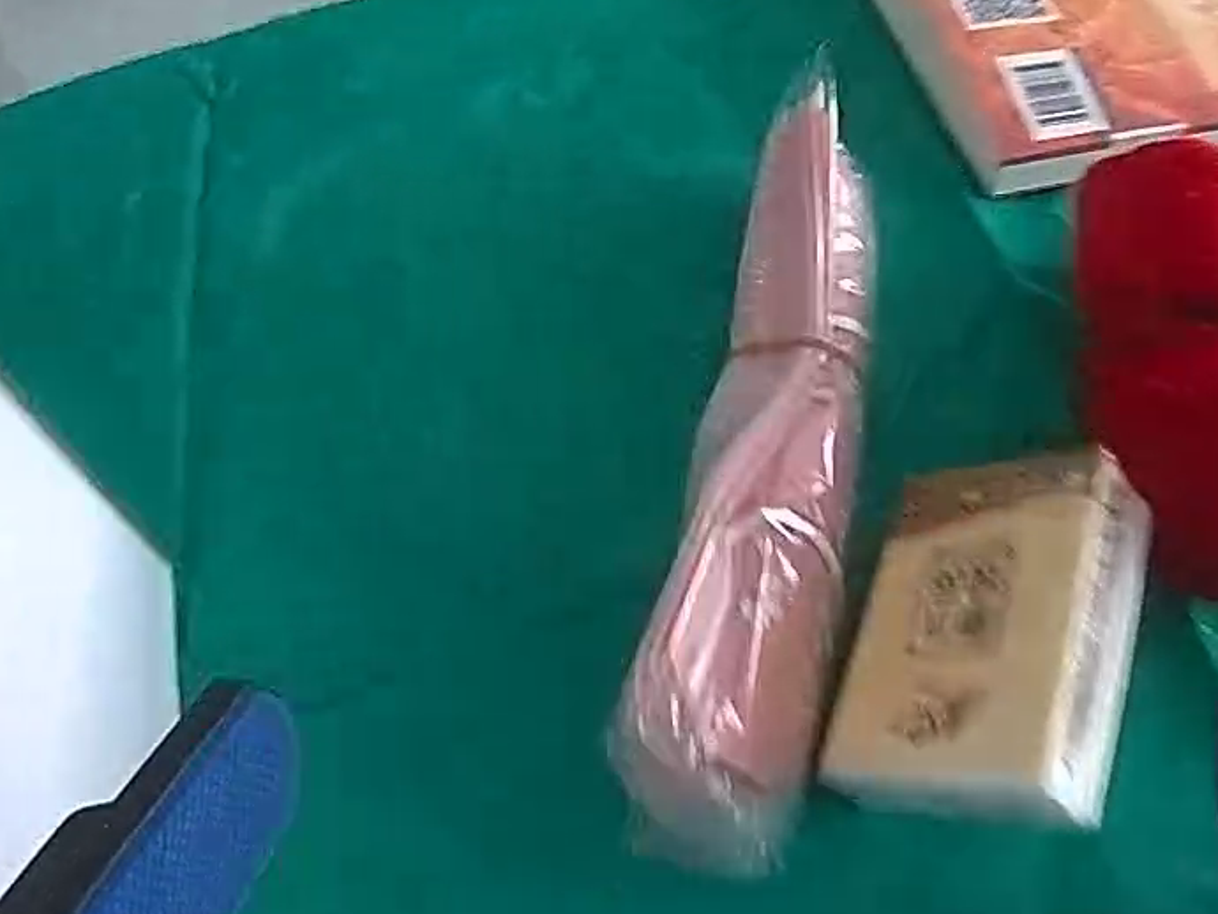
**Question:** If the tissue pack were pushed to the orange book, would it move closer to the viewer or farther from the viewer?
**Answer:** farther

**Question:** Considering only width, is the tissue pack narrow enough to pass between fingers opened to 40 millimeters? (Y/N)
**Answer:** N.

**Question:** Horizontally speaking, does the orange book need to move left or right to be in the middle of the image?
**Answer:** left

